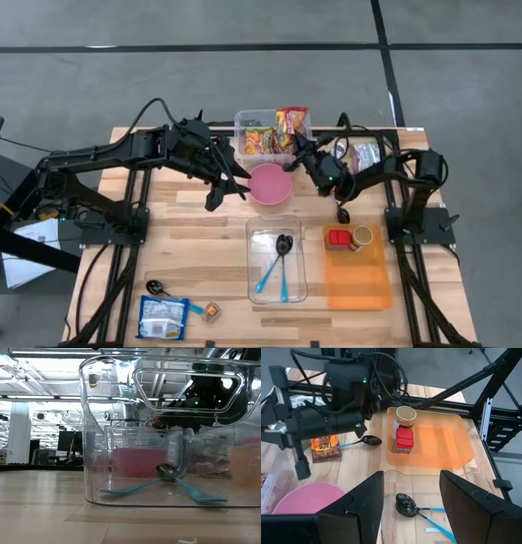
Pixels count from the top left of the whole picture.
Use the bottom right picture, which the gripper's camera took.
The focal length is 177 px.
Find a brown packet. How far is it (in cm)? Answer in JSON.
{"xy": [324, 448], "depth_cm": 49.5}
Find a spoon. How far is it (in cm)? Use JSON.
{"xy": [367, 441], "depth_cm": 53.7}
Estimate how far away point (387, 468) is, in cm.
50.8
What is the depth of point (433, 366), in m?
2.61
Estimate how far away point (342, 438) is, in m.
0.55
